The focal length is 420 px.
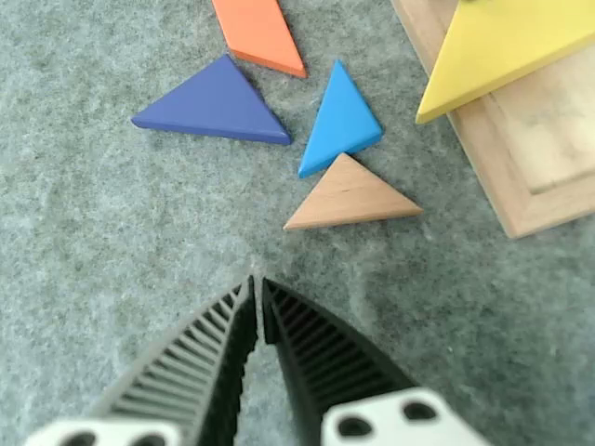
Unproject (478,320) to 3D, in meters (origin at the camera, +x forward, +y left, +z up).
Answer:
(0.138, -0.062, -0.033)

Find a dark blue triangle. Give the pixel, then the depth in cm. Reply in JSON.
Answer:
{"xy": [216, 101], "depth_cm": 16.0}

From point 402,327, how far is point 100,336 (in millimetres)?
109

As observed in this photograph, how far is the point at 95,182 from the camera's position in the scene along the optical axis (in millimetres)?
170

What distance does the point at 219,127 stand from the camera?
15.7 cm

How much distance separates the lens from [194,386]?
8.5cm

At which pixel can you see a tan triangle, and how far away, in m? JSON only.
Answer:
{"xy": [351, 197], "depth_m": 0.144}

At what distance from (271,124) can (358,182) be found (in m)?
0.039

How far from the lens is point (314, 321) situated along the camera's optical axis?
0.107 m

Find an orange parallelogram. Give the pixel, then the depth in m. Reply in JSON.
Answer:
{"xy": [257, 32], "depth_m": 0.168}

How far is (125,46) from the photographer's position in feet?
0.601

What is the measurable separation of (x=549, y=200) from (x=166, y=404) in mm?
127

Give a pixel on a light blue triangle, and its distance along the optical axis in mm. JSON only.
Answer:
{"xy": [342, 119], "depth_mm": 152}

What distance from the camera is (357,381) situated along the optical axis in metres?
0.085

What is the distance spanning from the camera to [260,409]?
14.6cm

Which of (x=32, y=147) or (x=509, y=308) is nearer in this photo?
(x=509, y=308)

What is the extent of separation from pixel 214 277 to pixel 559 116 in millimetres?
130

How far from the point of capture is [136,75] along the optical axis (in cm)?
17.9

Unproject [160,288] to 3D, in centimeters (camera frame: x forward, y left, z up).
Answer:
(15.8, 4.7, -2.6)

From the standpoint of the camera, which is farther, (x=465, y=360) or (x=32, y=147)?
(x=32, y=147)
